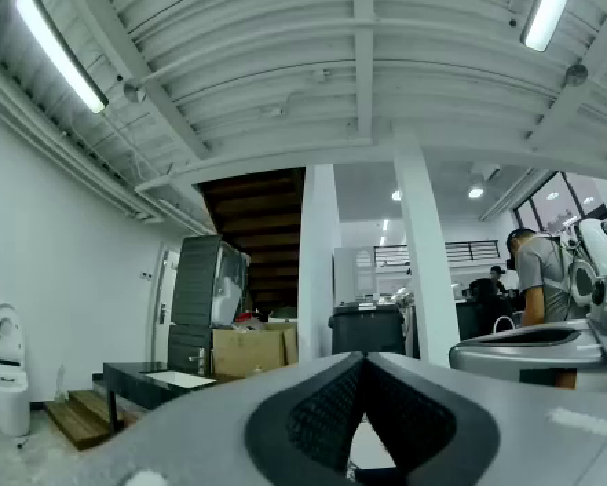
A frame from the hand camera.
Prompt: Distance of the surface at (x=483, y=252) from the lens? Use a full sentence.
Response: The distance from the camera to the surface at (x=483, y=252) is 5.50 m.

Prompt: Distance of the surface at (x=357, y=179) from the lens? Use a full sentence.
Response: The distance from the camera to the surface at (x=357, y=179) is 4.49 m.

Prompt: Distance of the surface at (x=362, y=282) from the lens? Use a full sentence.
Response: The distance from the camera to the surface at (x=362, y=282) is 2.49 m.

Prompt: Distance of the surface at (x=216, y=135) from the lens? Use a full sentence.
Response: The distance from the camera to the surface at (x=216, y=135) is 1.98 m.

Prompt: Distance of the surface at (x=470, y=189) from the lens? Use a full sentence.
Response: The distance from the camera to the surface at (x=470, y=189) is 5.07 m.

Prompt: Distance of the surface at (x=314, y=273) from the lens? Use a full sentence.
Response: The distance from the camera to the surface at (x=314, y=273) is 1.66 m.

